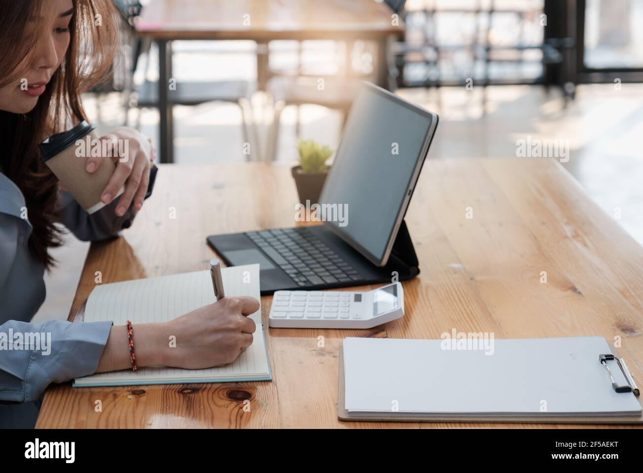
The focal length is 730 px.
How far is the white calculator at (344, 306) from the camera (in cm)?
99.5
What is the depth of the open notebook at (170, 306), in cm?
100.3
